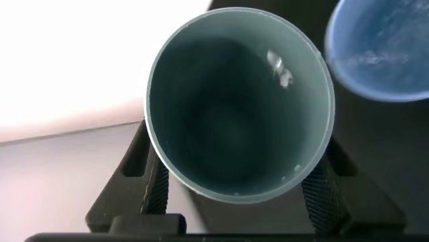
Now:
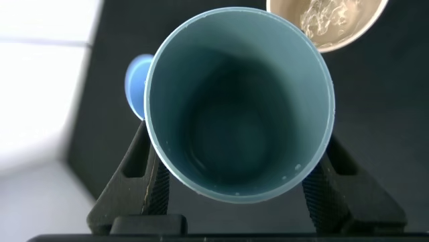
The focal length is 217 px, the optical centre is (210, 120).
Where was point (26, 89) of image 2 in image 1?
[141, 40]
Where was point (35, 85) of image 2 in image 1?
[151, 37]
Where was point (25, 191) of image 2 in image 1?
[122, 153]
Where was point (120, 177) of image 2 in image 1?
on the gripper
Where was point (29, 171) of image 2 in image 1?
[127, 133]
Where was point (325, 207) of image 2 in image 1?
on the gripper
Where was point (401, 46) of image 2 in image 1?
out of view
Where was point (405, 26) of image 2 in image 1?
out of view
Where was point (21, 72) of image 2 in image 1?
[141, 18]
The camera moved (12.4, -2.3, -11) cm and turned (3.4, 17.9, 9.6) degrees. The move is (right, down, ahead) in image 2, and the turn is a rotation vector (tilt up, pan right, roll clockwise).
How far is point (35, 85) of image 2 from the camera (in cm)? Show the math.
Same point in image 1: (151, 37)
Lens distortion: small
Corrected for the turn = (151, 37) rotated by (-3.4, -17.9, -9.6) degrees = (56, 58)
Shift in y = 58 - 85 = -27 px
Pixels from centre = 58 - 120 = -62 px
Depth = (focal length * move down - pixels from centre * move ahead) / shift = (217 * (-2.3) - (-62) * (-11)) / (-27) = (-499.1 - 682) / (-27) = -1181.1 / (-27) = 43.7 cm
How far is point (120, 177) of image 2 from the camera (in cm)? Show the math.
Same point in image 1: it moves with the camera, so can't triangulate
Depth by eye: about 8.0 cm
